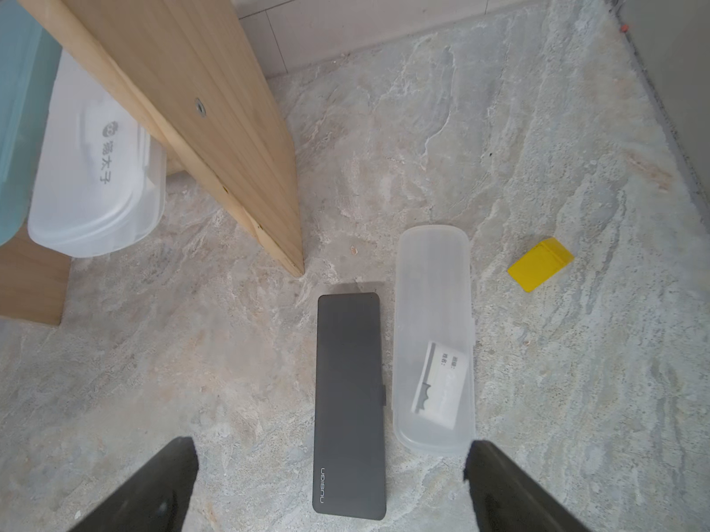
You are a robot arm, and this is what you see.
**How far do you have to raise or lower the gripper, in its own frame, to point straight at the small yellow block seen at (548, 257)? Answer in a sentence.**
In gripper coordinates, the vertical correction needed to align with the small yellow block seen at (548, 257) is 0.8 inches down.

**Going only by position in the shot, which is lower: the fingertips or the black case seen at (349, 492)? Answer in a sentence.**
In the shot, the black case seen at (349, 492) appears lower than the fingertips.

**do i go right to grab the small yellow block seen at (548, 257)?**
yes

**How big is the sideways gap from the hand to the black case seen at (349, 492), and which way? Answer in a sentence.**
Measured left/right from the fingertips, the black case seen at (349, 492) sits 0.7 inches to the right.

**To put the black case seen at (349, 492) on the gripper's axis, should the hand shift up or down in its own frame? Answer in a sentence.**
In the gripper's own frame, the vertical direction toward the black case seen at (349, 492) is down.

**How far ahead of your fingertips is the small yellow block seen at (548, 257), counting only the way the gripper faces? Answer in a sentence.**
In the pointing direction, the distance still to close between the jaws and the small yellow block seen at (548, 257) is 8.2 inches.

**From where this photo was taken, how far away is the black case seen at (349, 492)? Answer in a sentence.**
Looking through the camera, the black case seen at (349, 492) is about 11.3 inches away.

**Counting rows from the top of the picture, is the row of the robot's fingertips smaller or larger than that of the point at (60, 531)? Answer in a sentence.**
The row number is smaller for the robot's fingertips.

